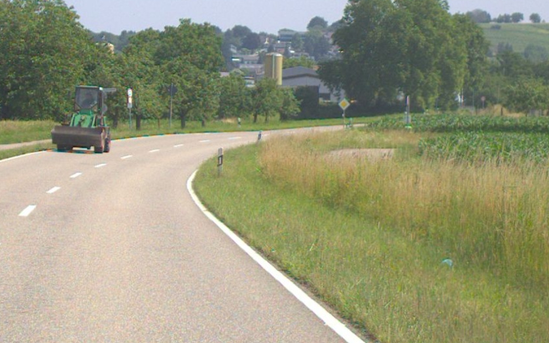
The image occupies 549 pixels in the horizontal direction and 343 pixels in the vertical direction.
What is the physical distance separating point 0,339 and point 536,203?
8.95 meters

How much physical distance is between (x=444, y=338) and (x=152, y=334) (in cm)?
240

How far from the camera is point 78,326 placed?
55.1ft

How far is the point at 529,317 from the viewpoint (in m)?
17.5

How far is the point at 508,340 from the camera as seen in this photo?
49.1 ft

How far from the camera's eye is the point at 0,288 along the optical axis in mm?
20406

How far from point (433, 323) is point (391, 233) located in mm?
12206

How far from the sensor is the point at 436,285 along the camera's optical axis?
20.5 meters

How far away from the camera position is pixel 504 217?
23.6 m

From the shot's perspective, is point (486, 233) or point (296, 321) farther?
point (486, 233)

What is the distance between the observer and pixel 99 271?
76.0ft

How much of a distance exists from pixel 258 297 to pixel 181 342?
4214 millimetres

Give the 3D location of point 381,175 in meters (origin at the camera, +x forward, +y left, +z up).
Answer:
(36.78, -1.74, -0.07)

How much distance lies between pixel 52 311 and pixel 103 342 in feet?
8.62

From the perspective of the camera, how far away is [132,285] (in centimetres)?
2116

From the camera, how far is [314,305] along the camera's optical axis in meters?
19.3

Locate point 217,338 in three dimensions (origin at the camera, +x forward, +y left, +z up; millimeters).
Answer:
(16175, 412, -1193)

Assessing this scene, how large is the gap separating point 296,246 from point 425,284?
599 centimetres

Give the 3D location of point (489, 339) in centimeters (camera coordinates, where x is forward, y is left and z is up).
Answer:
(1452, -138, -107)
